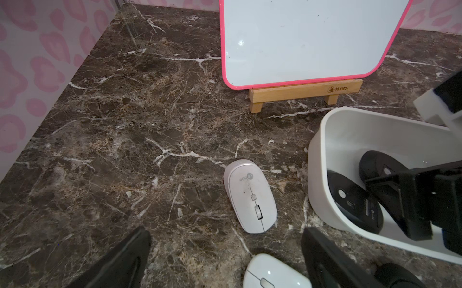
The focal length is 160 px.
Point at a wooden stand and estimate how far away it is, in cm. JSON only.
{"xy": [329, 89], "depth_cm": 26.7}
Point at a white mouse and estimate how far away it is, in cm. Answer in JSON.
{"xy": [249, 192], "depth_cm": 21.7}
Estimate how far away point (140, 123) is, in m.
0.292
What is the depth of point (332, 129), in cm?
26.5
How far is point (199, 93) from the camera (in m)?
0.326
